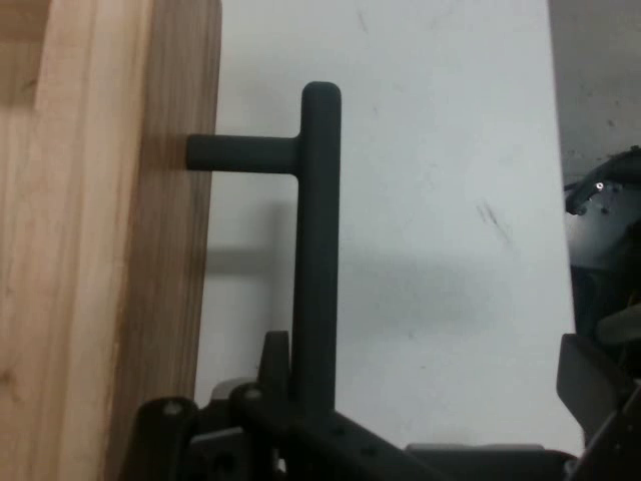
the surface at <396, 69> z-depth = 308 millimeters
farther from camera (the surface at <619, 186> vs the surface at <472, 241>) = The surface at <619, 186>
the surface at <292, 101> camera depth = 303 millimeters
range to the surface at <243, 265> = 284 millimeters
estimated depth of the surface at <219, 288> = 281 millimeters
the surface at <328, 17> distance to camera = 315 millimeters
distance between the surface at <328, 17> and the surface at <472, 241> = 137 millimeters
